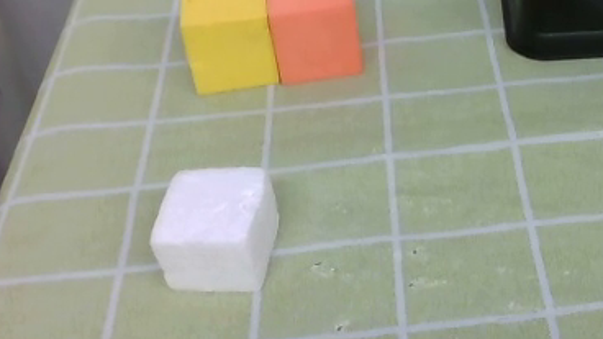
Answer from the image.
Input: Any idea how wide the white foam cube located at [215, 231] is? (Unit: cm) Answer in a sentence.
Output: The width across the white foam cube located at [215, 231] works out to 4.4 cm.
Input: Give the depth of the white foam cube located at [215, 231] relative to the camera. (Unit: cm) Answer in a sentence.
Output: Relative to the camera, the white foam cube located at [215, 231] sits at a depth of 34.1 cm.
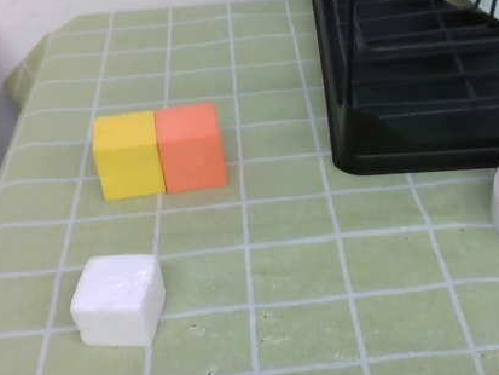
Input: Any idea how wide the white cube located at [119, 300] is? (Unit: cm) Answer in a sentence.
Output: The width across the white cube located at [119, 300] works out to 4.5 cm.
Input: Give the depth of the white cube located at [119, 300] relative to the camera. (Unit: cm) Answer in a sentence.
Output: Relative to the camera, the white cube located at [119, 300] sits at a depth of 34.2 cm.
